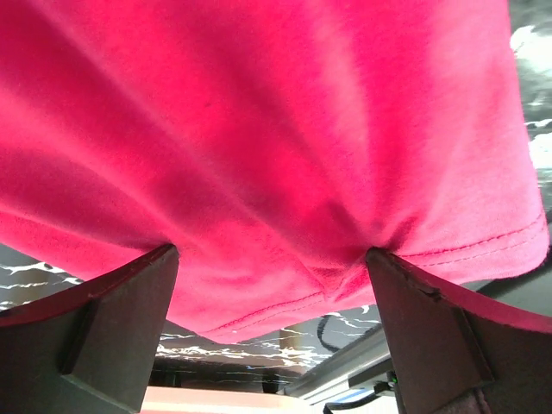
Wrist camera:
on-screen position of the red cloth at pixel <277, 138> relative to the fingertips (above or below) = above
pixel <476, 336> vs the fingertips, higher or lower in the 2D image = lower
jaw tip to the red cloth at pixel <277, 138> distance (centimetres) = 6.9
